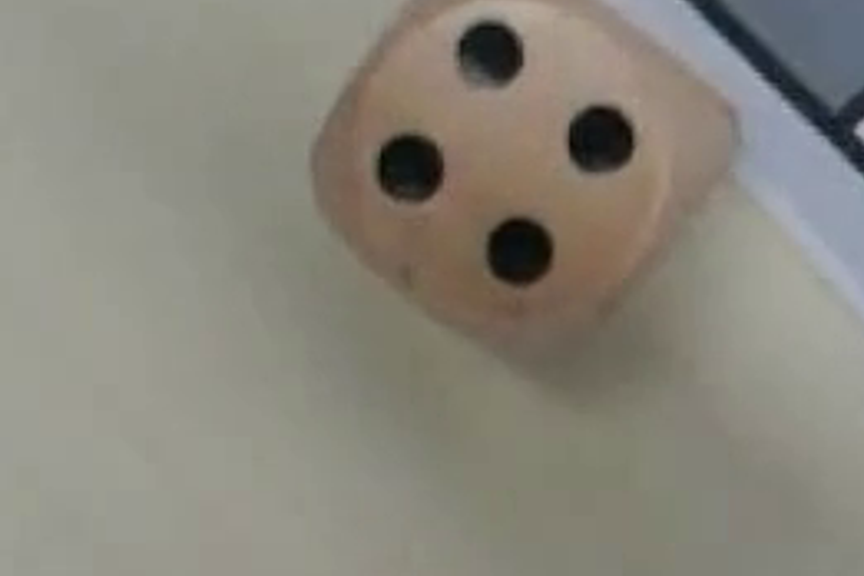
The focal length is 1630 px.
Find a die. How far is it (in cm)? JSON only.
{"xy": [524, 177], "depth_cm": 13.6}
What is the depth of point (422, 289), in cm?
13.9
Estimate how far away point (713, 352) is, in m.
0.165
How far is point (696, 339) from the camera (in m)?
0.165
